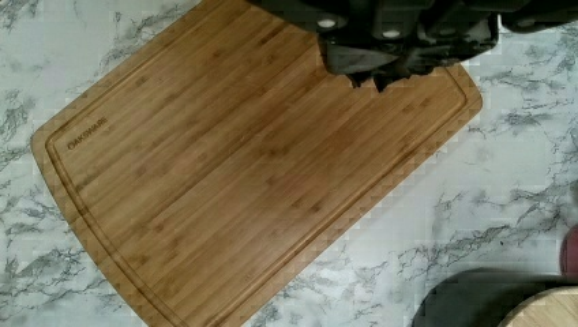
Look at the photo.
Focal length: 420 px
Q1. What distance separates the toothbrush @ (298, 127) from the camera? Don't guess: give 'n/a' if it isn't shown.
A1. n/a

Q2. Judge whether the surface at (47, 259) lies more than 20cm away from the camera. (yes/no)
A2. yes

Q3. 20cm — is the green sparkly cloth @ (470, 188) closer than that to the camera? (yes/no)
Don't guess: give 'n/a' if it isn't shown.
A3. n/a

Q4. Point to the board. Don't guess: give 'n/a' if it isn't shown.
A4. (225, 177)

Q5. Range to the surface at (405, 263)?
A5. 42.8cm

